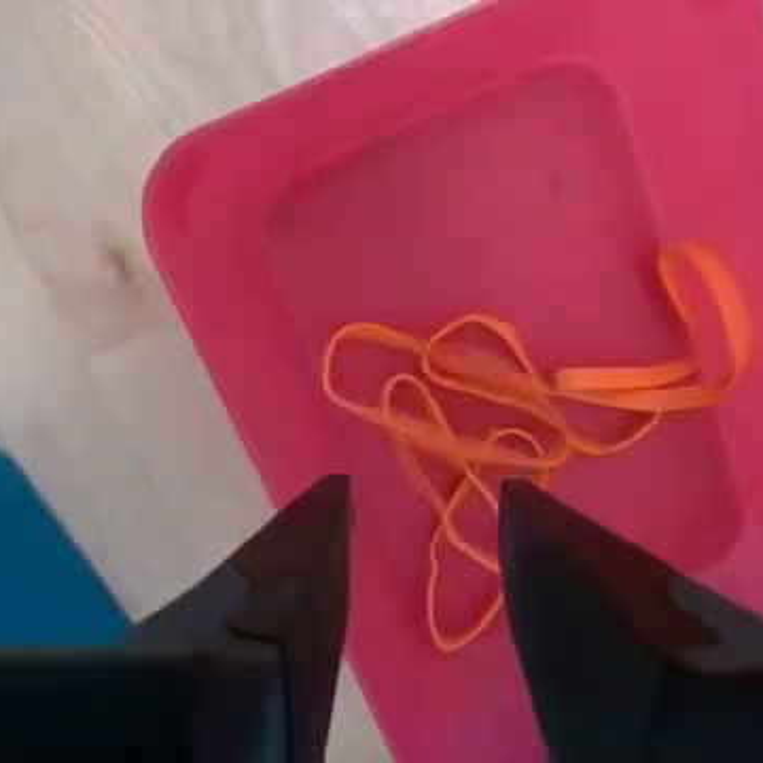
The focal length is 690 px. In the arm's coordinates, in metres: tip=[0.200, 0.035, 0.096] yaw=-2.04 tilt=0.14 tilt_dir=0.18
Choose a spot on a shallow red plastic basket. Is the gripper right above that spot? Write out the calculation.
Shallow red plastic basket: at (473, 176)
Going straight down, the gripper lands at: (428, 364)
Error right in the picture ≈ 0.011 m
Error up in the picture ≈ 0.055 m
Picture right, in the arm's axes = (cos(yaw), sin(yaw)) = (cos(-2.04), sin(-2.04)) = (-0.452, -0.892)
Picture up, in the arm's axes = (-sin(yaw), cos(yaw)) = (0.892, -0.452)
Move = error right × picture right + error up × picture up = 0.011 × (-0.452, -0.892) + 0.055 × (0.892, -0.452) = (0.044, -0.035) m
Goal = tip + move = (0.200, 0.035) + (0.044, -0.035) = (0.244, 0.000) m
Length of the move = √(0.044² + (-0.035)²) = 0.056 m
Lined up (within 0.02 m)? 0.056 ≥ 0.02, so no
